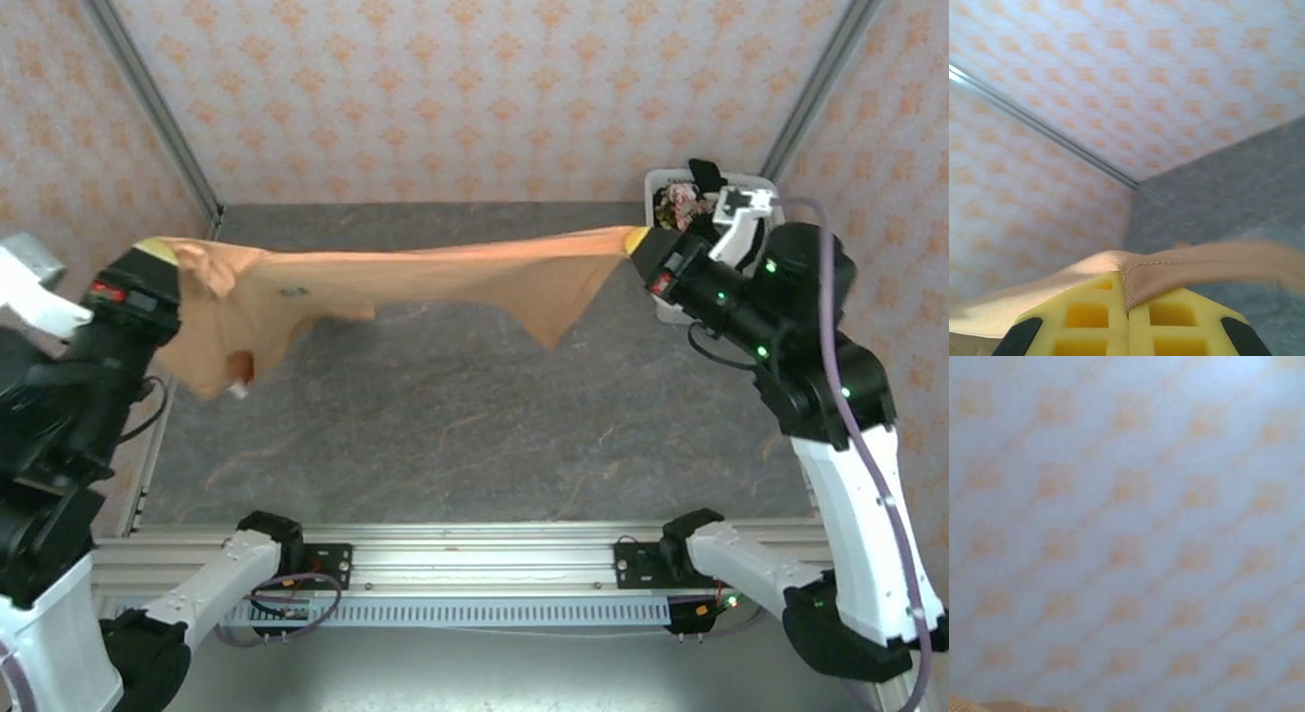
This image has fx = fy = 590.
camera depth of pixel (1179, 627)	0.88 meters
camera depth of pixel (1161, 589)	0.84 meters
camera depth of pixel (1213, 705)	0.96 meters
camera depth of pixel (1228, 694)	0.96 meters
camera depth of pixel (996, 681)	0.86 meters
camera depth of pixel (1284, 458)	0.78 meters
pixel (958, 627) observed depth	0.80 meters
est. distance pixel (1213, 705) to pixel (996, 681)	0.35 meters
